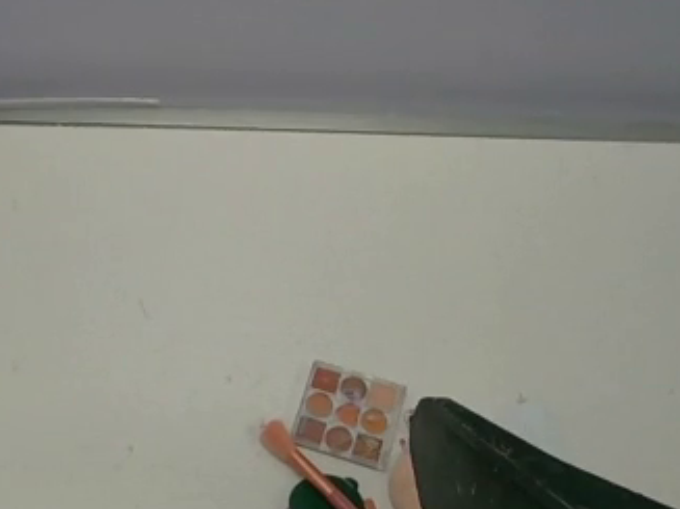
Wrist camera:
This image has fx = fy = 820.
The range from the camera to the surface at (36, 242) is 25.4 inches.
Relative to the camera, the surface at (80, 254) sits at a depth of 25.3 inches.
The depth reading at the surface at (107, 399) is 22.6 inches.
